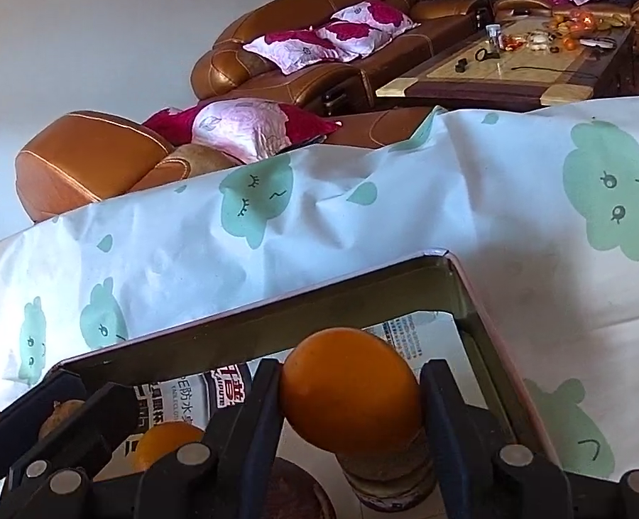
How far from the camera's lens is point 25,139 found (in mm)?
1856

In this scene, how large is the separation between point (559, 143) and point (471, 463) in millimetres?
153

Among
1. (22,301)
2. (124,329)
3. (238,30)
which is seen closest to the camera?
(124,329)

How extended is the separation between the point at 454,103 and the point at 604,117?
50.84 inches

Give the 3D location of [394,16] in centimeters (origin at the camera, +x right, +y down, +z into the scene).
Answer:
(49.3, -167.3, 264.1)

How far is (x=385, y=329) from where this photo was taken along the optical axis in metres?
0.185

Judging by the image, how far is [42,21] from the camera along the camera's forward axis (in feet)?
5.659

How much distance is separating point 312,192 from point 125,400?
0.129 m

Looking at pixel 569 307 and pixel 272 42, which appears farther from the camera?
pixel 272 42

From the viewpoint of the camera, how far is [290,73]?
2083mm

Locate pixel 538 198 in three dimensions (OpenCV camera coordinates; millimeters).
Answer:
(94, -26, 170)

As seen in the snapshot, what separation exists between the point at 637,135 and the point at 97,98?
252.5 cm

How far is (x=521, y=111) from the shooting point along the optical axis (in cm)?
117.2

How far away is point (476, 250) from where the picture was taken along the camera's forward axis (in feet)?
0.577

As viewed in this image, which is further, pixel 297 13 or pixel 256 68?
pixel 297 13

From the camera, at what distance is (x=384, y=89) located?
5.095ft

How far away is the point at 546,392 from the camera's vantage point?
14.4cm

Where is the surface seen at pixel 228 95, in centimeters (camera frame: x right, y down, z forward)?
(-50.1, -88.9, 222.7)

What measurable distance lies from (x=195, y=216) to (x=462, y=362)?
15.5cm

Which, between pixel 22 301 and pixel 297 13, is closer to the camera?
pixel 22 301

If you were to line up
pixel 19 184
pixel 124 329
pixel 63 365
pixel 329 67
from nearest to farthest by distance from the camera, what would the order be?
pixel 63 365 < pixel 124 329 < pixel 19 184 < pixel 329 67

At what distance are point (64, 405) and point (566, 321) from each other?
0.647ft

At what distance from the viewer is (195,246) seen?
22.7 centimetres
